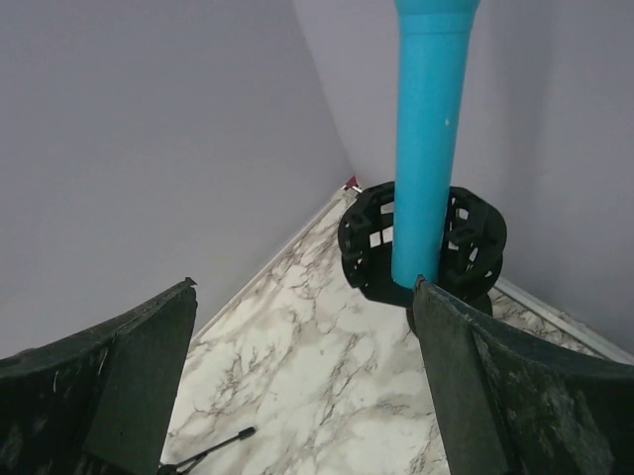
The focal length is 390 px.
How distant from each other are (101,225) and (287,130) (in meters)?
0.268

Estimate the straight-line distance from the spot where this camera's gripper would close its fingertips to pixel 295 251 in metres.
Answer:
0.502

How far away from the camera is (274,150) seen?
21.66 inches

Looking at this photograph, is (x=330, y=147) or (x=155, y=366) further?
(x=330, y=147)

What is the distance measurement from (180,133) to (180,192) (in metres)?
0.076

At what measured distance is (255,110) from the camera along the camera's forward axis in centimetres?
49.3

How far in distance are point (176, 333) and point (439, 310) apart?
85 mm

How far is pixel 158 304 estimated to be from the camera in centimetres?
11.8

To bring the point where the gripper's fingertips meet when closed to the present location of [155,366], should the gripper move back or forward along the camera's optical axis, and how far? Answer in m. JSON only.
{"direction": "back", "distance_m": 0.038}

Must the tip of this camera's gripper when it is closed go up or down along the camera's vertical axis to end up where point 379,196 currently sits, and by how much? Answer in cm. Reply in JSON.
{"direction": "up", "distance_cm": 4.9}

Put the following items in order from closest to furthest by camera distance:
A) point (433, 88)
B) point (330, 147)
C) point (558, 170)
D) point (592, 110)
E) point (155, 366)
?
point (155, 366), point (433, 88), point (592, 110), point (558, 170), point (330, 147)

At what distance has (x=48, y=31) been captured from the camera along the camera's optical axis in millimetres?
321

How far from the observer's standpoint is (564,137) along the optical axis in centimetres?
32.1

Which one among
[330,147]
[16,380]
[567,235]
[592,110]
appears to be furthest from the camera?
[330,147]

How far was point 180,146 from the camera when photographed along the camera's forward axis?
0.452 meters

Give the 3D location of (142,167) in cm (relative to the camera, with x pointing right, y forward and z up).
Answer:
(-19.9, 43.3, 8.1)

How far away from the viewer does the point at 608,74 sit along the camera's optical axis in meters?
0.261

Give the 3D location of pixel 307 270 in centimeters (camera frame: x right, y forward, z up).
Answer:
(-1.9, 62.4, -5.0)

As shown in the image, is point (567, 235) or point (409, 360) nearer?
point (567, 235)

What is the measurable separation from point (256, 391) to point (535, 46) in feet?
1.667

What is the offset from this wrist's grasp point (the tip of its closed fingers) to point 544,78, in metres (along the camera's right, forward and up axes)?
(0.180, 0.148, 0.144)

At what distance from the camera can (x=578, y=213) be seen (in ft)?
1.213

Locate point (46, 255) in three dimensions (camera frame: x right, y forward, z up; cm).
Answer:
(-29.3, 41.2, -1.7)

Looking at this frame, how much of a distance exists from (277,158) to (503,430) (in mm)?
517

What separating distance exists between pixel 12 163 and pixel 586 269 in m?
0.584

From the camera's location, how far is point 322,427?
1.622 feet

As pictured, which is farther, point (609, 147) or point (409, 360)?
point (409, 360)
